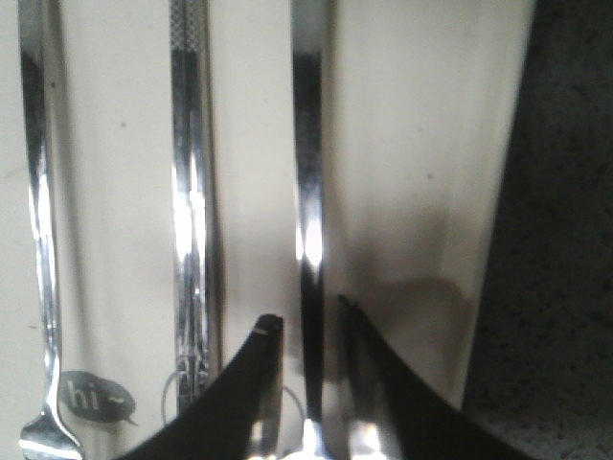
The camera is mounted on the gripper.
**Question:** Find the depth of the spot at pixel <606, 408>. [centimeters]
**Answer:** 11.7 cm.

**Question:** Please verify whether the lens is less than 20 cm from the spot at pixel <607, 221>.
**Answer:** Yes.

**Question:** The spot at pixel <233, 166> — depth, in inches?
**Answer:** 5.0 in.

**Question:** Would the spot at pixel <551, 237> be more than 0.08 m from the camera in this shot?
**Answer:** Yes.

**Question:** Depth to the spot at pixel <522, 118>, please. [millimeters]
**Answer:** 108 mm.

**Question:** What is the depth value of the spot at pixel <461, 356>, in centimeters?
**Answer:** 12.3 cm.

